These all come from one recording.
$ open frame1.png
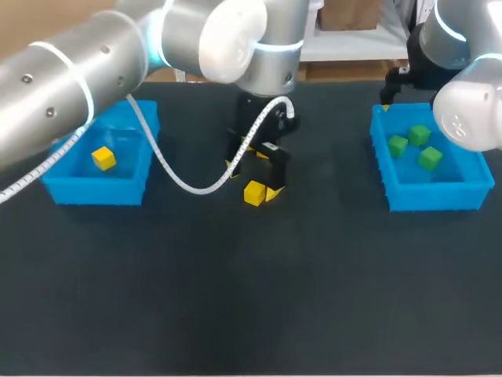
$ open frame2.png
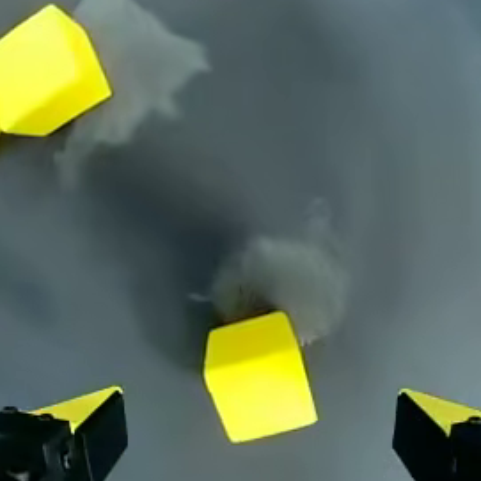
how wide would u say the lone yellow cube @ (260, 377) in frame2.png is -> roughly 3.0cm
